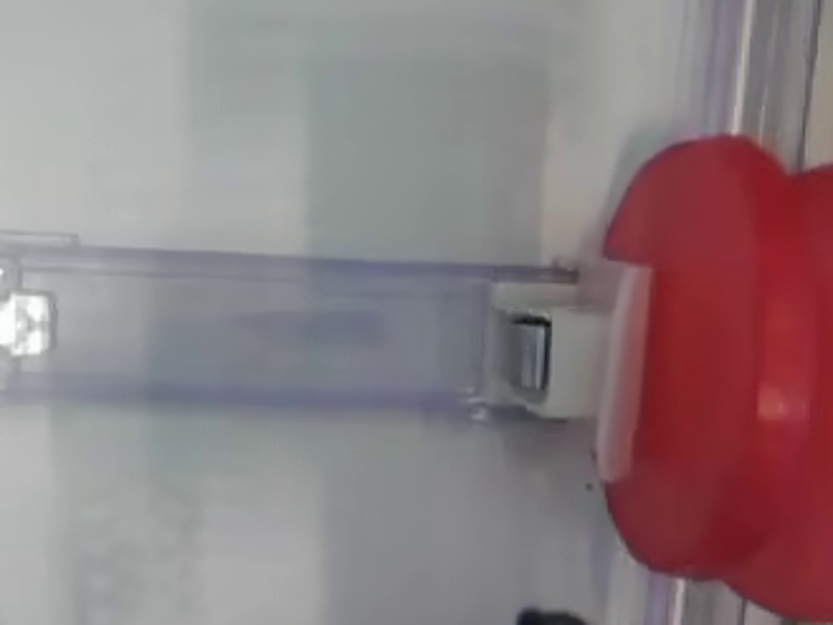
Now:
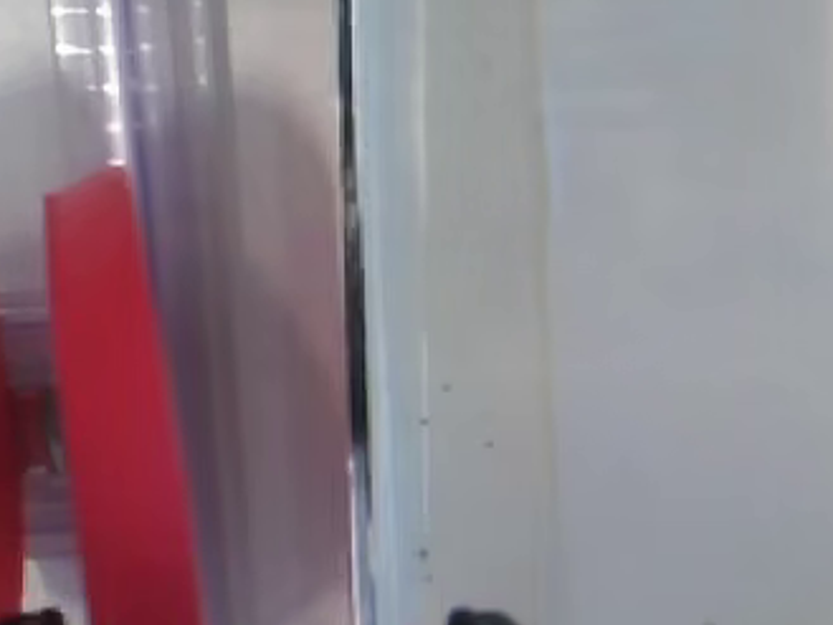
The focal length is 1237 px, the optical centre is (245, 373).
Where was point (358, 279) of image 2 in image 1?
hidden
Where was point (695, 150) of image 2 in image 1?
out of view
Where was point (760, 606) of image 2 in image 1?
out of view
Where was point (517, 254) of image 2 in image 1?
out of view
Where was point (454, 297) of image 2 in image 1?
out of view
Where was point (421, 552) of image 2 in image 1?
hidden
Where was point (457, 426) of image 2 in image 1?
out of view
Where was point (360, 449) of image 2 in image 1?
hidden
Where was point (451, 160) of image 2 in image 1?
out of view
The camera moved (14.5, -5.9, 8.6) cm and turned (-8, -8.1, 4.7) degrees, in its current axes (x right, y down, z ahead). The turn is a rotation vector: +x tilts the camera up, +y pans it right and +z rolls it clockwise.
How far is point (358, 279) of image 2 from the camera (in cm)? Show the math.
In image 1: hidden, so can't triangulate
Estimated depth ≈ 16.4 cm
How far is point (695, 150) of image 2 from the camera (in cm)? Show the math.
In image 1: out of view, so can't triangulate
Estimated depth ≈ 15.6 cm
